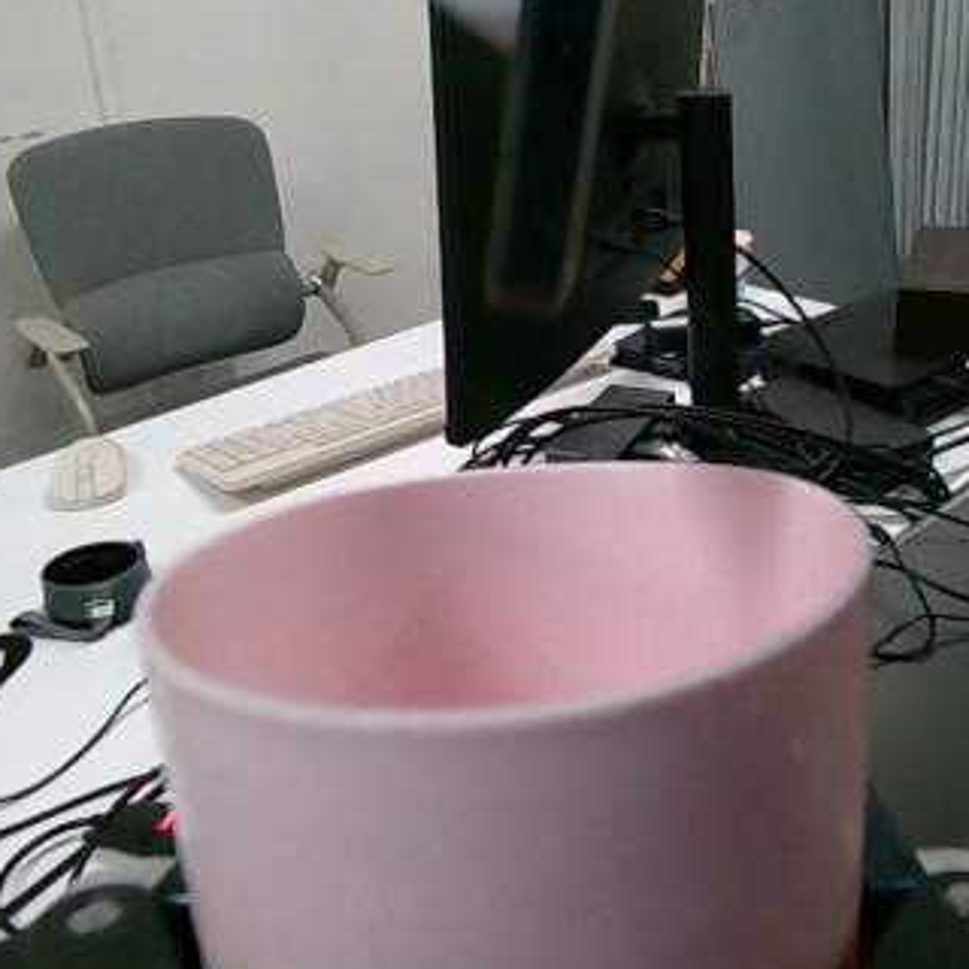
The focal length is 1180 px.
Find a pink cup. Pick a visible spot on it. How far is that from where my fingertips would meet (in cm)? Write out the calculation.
Where the fingertips would meet: at (571, 832), depth ≈ 16.4 cm
Pink cup: at (510, 731), depth ≈ 8.1 cm
Ahead = object depth - fingertip depth = 8.1 - 16.4 = -8.3 cm
Right of the fingertips ≈ 0.1 cm
Down from the fingertips ≈ -3.9 cm
Distance = √(ahead² + right² + down²) = √((-8.3)² + 0.1² + (-3.9)²) = 9.2 cm
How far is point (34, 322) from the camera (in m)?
1.89
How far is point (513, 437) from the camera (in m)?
1.05
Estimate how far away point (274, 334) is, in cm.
215.1
